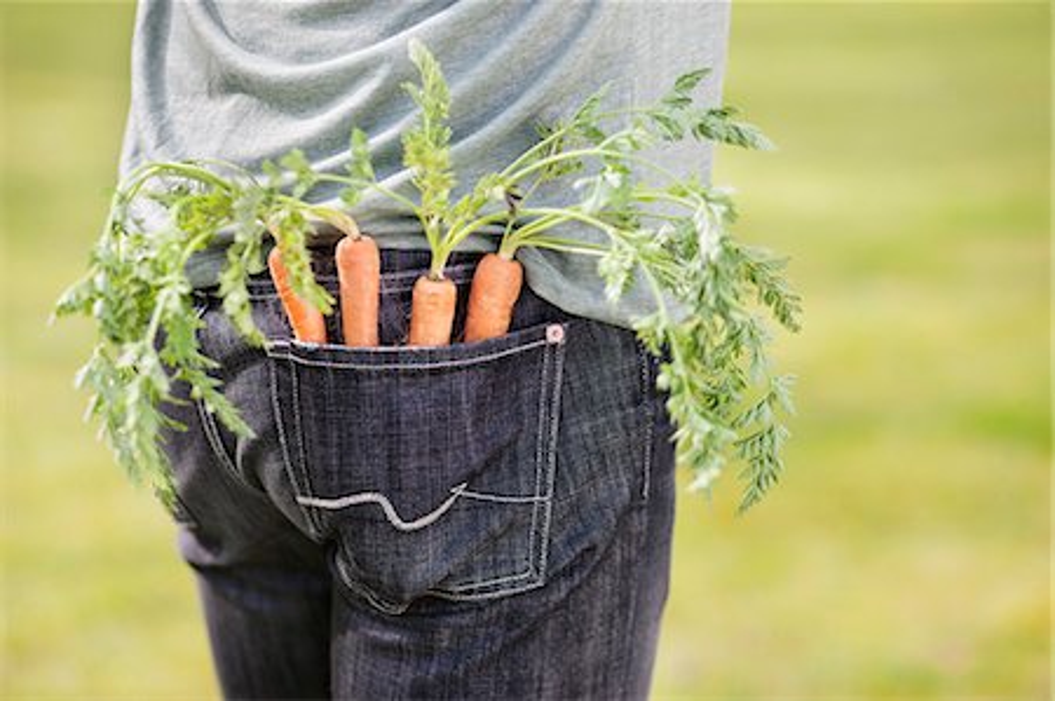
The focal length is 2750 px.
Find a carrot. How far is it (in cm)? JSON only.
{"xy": [359, 289], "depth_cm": 147.7}
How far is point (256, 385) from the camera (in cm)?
151.3
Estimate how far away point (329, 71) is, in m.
1.504
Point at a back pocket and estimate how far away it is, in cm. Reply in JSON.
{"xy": [425, 460], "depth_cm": 149.6}
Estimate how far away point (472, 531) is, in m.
1.524
